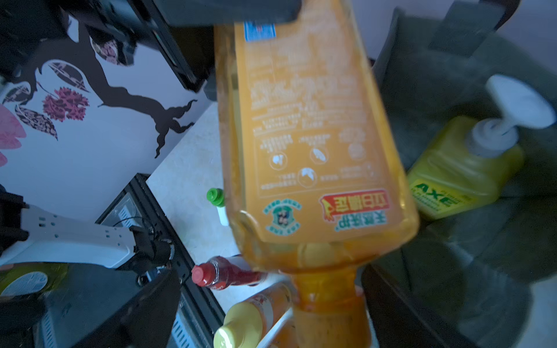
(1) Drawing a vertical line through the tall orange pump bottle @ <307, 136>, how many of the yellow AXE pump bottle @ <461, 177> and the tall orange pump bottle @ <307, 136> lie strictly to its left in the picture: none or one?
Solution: none
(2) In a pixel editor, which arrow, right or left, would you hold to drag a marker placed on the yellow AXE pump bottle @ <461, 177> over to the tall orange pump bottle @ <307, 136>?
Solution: left
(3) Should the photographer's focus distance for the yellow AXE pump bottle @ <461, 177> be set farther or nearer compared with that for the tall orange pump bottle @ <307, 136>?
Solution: farther
